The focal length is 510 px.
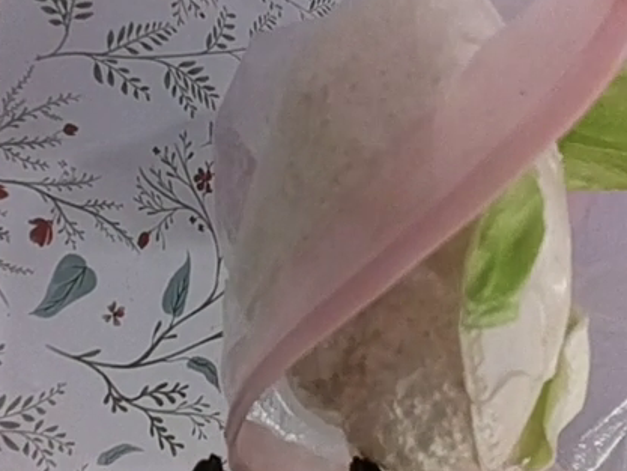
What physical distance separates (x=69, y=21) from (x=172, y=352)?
0.164 m

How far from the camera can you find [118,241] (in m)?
0.218

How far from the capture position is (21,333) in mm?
176

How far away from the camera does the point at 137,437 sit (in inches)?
8.41

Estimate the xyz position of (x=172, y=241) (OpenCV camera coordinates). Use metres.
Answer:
(-0.069, 0.003, 0.244)

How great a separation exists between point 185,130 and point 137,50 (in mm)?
49

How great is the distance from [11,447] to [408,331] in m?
0.169

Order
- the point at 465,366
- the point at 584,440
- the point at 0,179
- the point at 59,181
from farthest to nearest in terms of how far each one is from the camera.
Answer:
the point at 584,440
the point at 59,181
the point at 0,179
the point at 465,366

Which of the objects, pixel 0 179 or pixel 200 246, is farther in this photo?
pixel 200 246

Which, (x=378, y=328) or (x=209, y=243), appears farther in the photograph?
(x=209, y=243)

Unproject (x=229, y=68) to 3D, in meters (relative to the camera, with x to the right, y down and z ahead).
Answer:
(-0.049, -0.098, 0.288)

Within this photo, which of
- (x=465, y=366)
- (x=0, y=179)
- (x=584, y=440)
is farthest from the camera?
(x=584, y=440)

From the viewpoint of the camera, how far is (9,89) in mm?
178

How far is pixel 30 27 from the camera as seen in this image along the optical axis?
0.610ft

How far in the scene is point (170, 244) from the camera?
0.796ft

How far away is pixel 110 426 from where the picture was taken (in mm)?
203

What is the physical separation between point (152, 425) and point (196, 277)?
3.03 inches

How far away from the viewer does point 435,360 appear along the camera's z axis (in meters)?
0.082

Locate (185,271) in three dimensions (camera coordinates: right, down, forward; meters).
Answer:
(-0.063, 0.018, 0.249)

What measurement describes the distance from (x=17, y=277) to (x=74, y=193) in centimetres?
4.5

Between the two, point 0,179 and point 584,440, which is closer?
point 0,179

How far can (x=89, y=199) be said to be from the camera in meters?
0.208

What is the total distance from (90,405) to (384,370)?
160 millimetres
